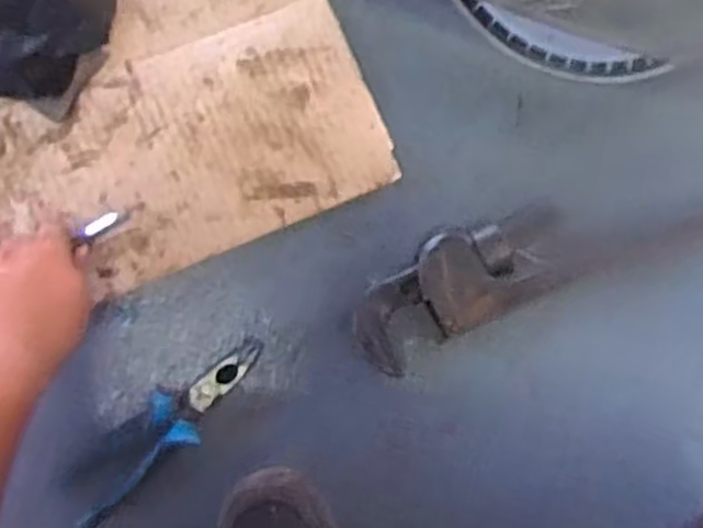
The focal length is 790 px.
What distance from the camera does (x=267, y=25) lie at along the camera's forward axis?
0.676 metres

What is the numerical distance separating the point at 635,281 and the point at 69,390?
494 millimetres

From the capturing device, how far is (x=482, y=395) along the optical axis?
0.688 m

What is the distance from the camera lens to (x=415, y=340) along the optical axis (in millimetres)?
676

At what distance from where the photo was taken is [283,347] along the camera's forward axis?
26.93 inches

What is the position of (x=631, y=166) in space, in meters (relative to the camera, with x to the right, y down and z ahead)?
(0.249, -0.087, 0.699)

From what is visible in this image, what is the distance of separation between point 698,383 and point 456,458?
23.2 cm

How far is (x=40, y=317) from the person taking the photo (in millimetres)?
616

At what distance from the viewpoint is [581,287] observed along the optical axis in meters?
0.697

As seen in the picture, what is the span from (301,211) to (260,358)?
13.0 cm

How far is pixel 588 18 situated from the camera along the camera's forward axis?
1.269ft

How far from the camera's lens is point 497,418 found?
689 millimetres

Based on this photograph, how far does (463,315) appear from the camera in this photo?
66.0cm

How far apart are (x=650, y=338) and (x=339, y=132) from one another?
1.098 ft

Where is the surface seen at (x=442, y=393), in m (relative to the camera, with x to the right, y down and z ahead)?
(0.080, 0.113, 0.685)

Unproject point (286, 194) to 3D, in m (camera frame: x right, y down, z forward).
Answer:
(-0.054, -0.058, 0.677)

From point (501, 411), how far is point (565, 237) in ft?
0.533

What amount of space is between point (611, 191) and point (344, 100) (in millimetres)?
248
